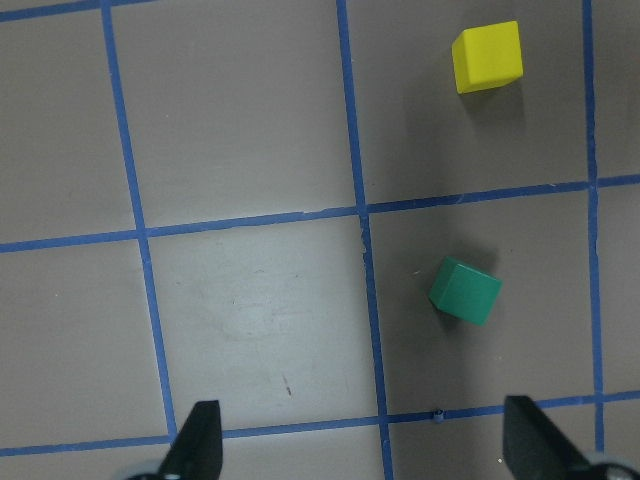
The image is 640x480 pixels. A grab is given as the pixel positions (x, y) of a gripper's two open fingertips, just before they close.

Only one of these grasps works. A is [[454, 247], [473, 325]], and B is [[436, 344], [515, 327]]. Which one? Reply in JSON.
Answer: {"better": "A", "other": "misses"}

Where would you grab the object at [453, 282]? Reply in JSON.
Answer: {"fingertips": [[447, 318], [476, 256]]}

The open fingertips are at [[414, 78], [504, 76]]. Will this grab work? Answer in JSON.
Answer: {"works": false, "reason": "finger_hits_object"}

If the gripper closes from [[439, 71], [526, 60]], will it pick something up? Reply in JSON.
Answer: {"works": true}

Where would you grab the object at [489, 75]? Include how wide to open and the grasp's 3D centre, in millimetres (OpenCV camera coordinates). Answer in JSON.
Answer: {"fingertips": [[451, 32], [514, 89]], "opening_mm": 83, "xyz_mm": [156, -176, 452]}

